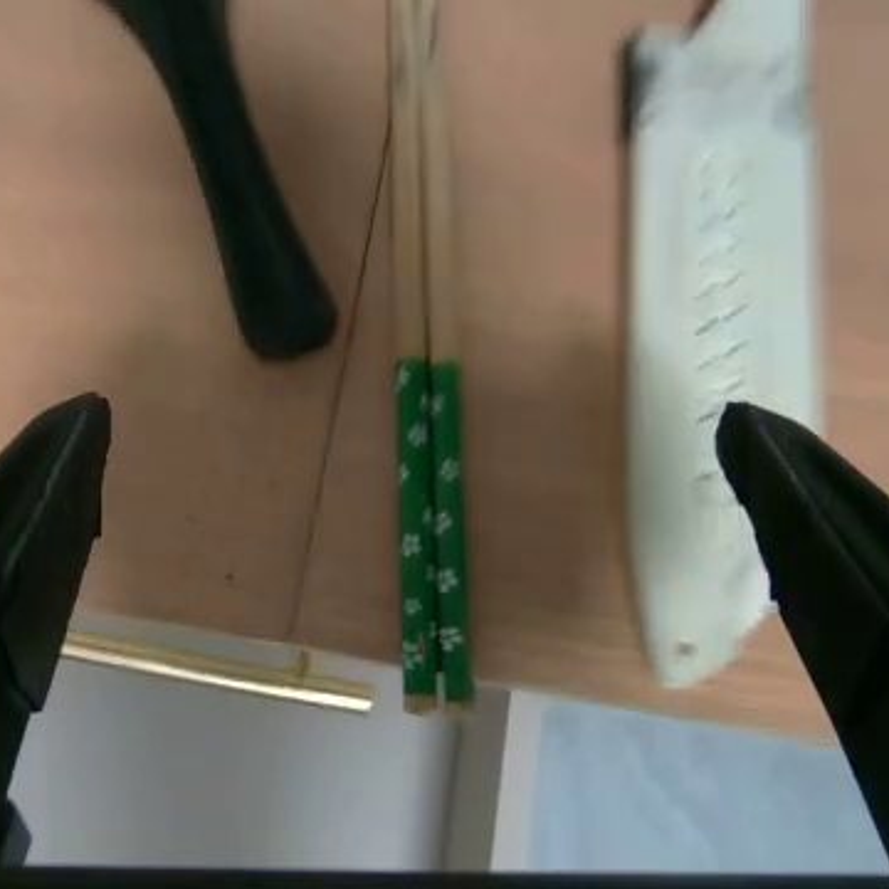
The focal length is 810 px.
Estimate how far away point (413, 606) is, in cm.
18.1
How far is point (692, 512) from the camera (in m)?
0.190
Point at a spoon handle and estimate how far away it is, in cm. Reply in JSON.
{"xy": [235, 186], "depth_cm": 19.7}
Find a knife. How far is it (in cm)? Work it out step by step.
Position in the image: (722, 346)
Edges: (627, 345), (817, 342)
Apparent size = √((817 − 627)² + (345 − 342)²) = 190 px
Actual size ≈ 4.8 cm
Distance from the camera = focal length × actual size / apparent size = 810 × 4.8 / 190 = 20.5 cm
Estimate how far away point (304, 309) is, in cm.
19.5
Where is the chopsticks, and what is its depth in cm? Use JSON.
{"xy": [428, 532], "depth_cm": 18.8}
